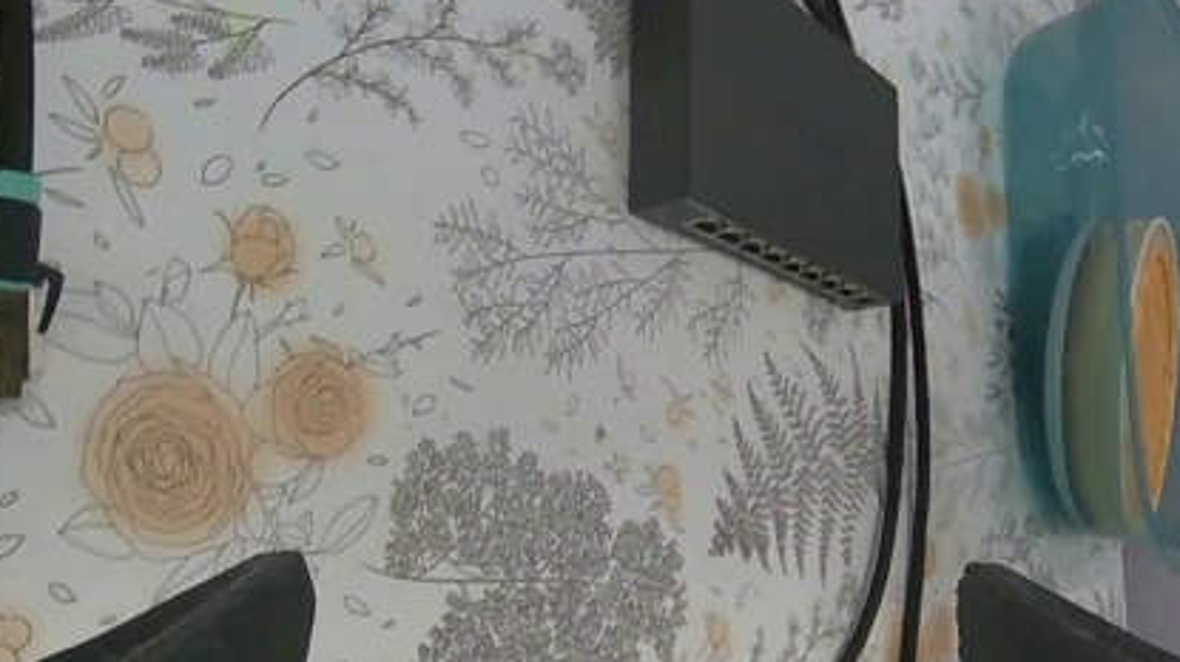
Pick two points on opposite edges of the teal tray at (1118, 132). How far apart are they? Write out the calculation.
Actual size ≈ 30.0 cm
Edge pixels: (1095, 0), (1136, 539)
Apparent size = √((1136 - 1095)² + (539 - 0)²) = 541 px
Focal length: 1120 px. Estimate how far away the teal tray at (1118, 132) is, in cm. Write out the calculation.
Depth = focal length · actual size / apparent size = 1120 · 30.0 / 541 = 62.1 cm
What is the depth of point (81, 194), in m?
0.231
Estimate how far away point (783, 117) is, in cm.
41.3
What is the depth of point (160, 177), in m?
0.245
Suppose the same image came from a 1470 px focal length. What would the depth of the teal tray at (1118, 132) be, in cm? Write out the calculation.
Depth = focal length · actual size / apparent size = 1470 · 30.0 / 541 = 81.5 cm
